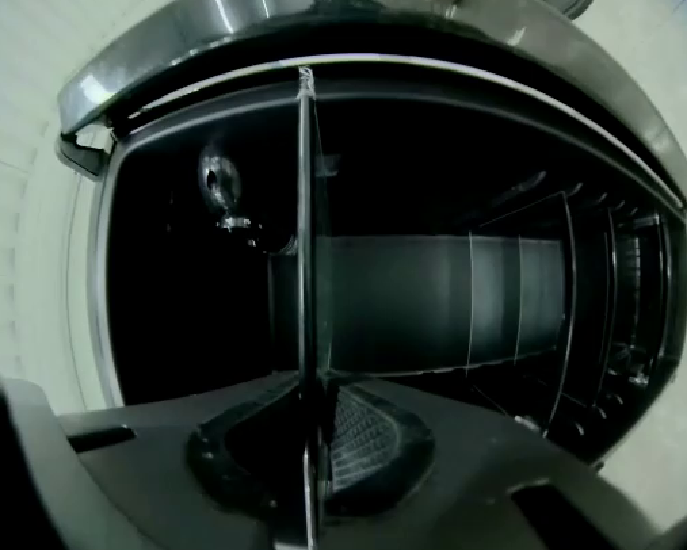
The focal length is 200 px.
In camera coordinates, the spot at pixel column 207, row 176 has a depth of 11.9 centimeters.
In the comparison between the spot at pixel column 418, row 282 and the spot at pixel column 164, row 129, the closer to the camera is the spot at pixel column 164, row 129.
Of the spot at pixel column 216, row 187 and the spot at pixel column 431, row 306, the camera is farther from the spot at pixel column 431, row 306.
